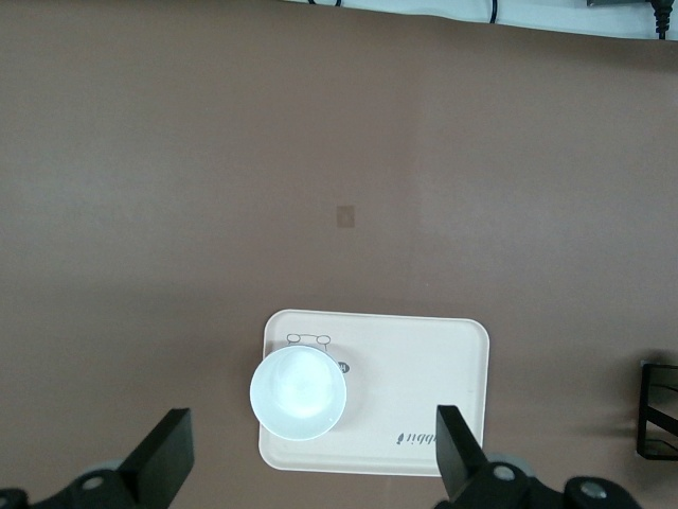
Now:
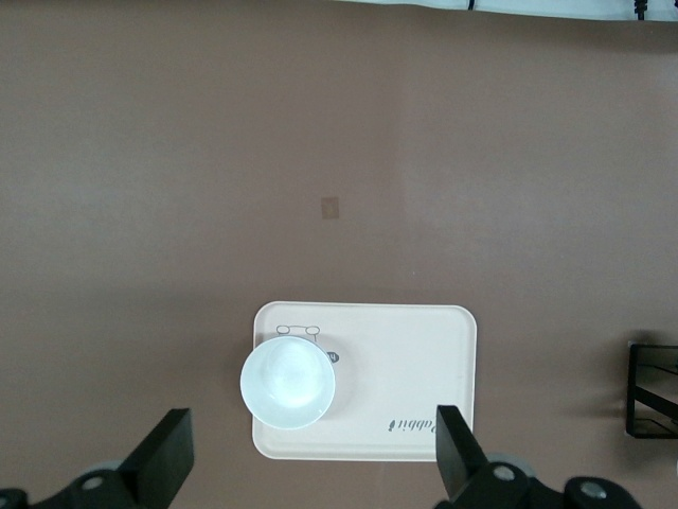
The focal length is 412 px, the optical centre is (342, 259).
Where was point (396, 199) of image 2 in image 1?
[412, 210]
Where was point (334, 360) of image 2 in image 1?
[344, 370]
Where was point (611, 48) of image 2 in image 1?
[632, 66]
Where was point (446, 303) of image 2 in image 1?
[459, 316]
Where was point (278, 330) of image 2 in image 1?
[288, 338]
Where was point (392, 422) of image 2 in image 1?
[401, 435]
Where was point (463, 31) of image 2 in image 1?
[484, 44]
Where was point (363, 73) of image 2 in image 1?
[383, 82]
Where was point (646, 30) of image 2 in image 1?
[667, 49]
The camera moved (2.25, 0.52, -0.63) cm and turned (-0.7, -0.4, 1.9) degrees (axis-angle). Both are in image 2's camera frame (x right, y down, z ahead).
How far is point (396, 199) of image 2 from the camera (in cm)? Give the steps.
In image 1: (412, 210)
Lens distortion: small
Corrected for the turn = (412, 210) rotated by (0.7, 0.4, -1.9) degrees = (413, 202)
Parallax in x = 413 − 396 = 17 px
Pixels from centre = 413 − 342 = 71 px
Depth = (focal length × move right − pixels from centre × move ahead) ÷ parallax = (412 × 2.25 − 71 × (-0.63)) ÷ 17 = (927 − (-44.73)) ÷ 17 = 971.73 ÷ 17 = 57.2 cm
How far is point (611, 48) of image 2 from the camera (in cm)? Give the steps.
In image 1: (632, 66)
Lens distortion: small
Corrected for the turn = (632, 66) rotated by (0.7, 0.4, -1.9) degrees = (631, 49)
Parallax in x = 631 − 611 = 20 px
Pixels from centre = 631 − 342 = 289 px
Depth = (focal length × move right − pixels from centre × move ahead) ÷ parallax = (412 × 2.25 − 289 × (-0.63)) ÷ 20 = (927 − (-182.07)) ÷ 20 = 1109.07 ÷ 20 = 55.5 cm
